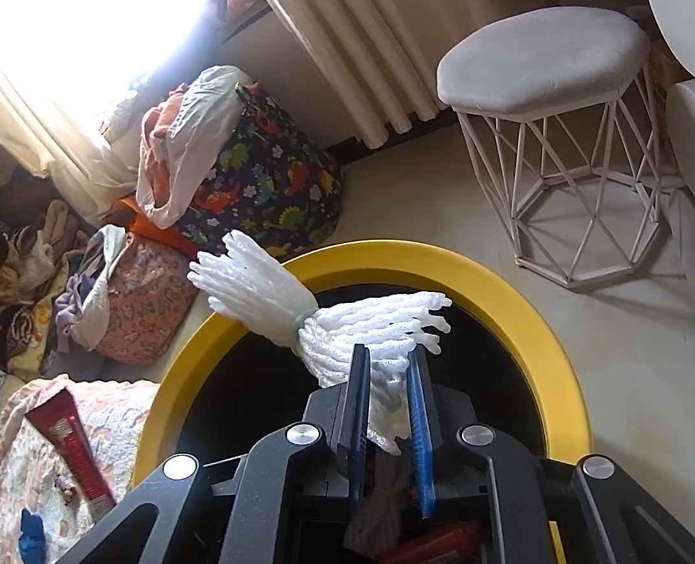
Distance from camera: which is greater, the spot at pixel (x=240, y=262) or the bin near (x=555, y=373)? The spot at pixel (x=240, y=262)
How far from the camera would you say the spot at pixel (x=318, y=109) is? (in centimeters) 121.7 centimeters
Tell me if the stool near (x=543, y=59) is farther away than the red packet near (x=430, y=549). Yes
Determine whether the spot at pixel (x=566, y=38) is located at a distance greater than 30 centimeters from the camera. Yes
